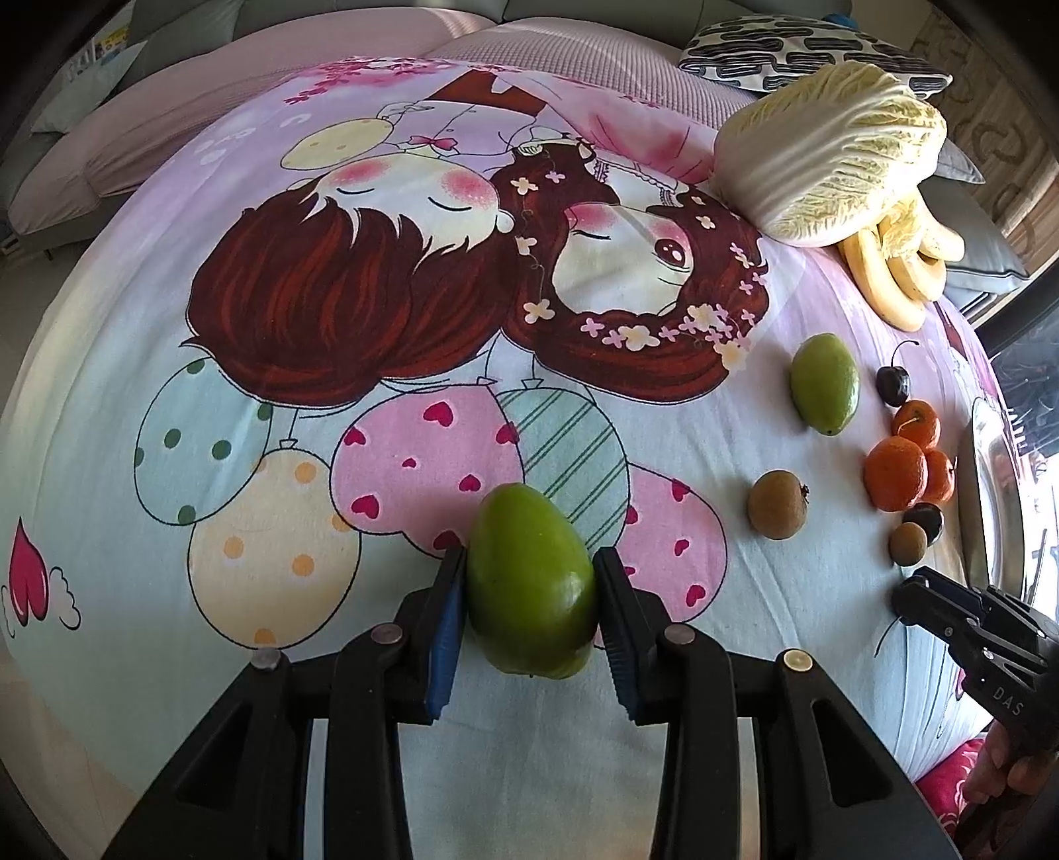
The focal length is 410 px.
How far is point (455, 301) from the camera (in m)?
0.15
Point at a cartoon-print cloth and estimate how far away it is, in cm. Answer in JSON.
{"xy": [265, 411], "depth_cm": 11.7}
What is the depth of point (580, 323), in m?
0.16
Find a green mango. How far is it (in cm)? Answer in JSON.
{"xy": [530, 589], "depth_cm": 9.3}
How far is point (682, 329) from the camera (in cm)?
16.8
